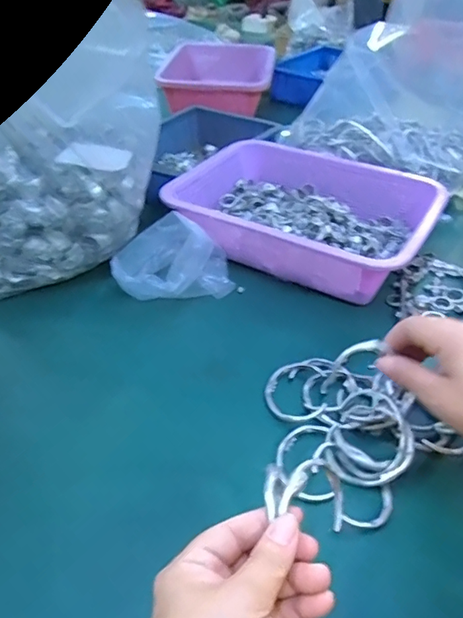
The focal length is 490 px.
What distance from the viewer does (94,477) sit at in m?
0.391

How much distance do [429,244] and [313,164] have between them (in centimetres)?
19.3

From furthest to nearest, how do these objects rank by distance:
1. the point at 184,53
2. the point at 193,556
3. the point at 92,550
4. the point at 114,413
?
the point at 184,53, the point at 114,413, the point at 92,550, the point at 193,556

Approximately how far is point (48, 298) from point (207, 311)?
0.182m

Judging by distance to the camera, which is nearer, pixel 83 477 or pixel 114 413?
pixel 83 477

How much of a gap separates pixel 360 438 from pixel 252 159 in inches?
17.79

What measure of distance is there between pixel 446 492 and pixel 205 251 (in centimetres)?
32.1

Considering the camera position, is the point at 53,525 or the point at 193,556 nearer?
the point at 193,556

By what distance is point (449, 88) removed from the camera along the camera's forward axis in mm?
1092

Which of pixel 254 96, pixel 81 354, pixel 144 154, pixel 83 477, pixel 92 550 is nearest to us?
pixel 92 550

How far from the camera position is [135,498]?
1.234 feet

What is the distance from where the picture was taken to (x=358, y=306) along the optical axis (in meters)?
0.544

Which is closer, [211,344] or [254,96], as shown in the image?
[211,344]

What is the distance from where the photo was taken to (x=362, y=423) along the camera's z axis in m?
0.415

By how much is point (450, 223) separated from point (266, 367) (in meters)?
0.370

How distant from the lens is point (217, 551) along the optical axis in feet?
0.836

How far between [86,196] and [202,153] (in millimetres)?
395

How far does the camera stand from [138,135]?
20.44 inches

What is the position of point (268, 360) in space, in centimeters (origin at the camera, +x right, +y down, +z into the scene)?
(3.7, 5.2, 49.2)

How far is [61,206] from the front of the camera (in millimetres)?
494

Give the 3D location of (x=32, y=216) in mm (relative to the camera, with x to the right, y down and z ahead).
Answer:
(-201, -94, 494)

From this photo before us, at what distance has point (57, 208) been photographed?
493mm

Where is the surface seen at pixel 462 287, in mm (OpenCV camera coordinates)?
(268, -25, 566)
